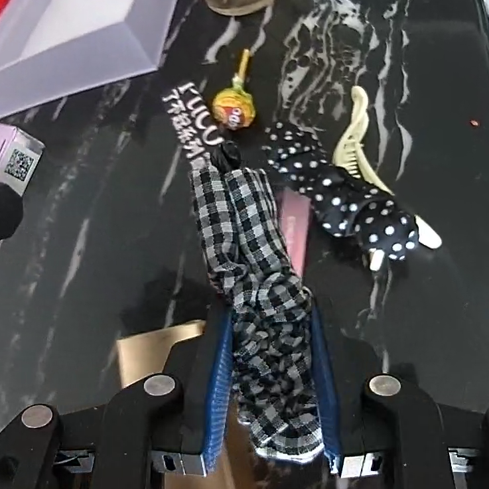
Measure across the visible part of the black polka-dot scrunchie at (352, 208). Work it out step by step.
Actual size ≈ 2.6 cm
Edge pixels: (317, 219), (351, 176)
Size in the image = √((351 - 317)² + (219 - 176)²) = 55 px
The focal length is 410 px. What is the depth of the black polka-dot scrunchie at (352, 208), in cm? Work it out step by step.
Depth = focal length × actual size / size in the image = 410 × 2.6 / 55 = 19.4 cm
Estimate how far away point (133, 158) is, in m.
0.29
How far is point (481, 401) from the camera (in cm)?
16.5
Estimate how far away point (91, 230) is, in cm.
26.6
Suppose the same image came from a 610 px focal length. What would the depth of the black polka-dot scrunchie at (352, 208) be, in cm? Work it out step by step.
Depth = focal length × actual size / size in the image = 610 × 2.6 / 55 = 28.8 cm
